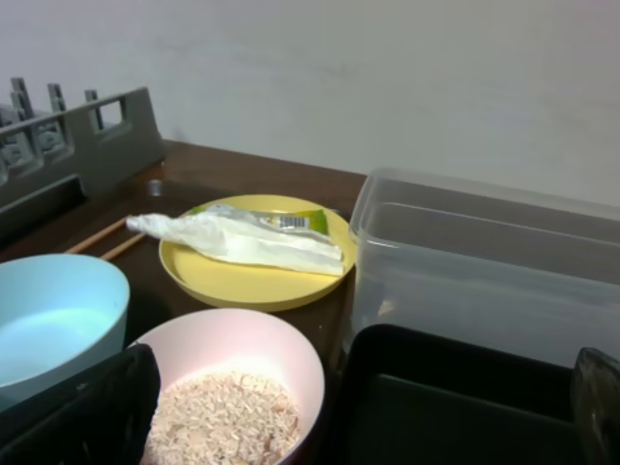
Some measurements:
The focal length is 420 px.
For the bowl at (40, 305), what's the left/right correction for the gripper in millimeters? Answer in JSON. Count right as positive.
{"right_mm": -237}

100 mm forward along the gripper axis — would that still leave it short of the bowl at (40, 305)? Answer in JSON.
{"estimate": true}

